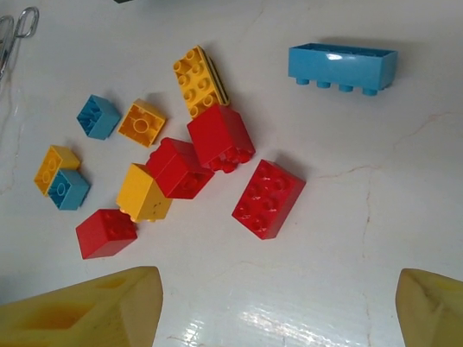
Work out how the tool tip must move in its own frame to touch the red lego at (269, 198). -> 0.3 inches to the left, 2.1 inches down, 5.1 inches forward
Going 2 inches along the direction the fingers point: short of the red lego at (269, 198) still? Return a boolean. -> true
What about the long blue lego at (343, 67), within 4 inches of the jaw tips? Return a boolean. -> false
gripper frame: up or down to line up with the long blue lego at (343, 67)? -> up
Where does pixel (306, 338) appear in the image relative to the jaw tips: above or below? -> below
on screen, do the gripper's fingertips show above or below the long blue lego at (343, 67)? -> below
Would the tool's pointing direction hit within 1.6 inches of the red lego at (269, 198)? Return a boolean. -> false
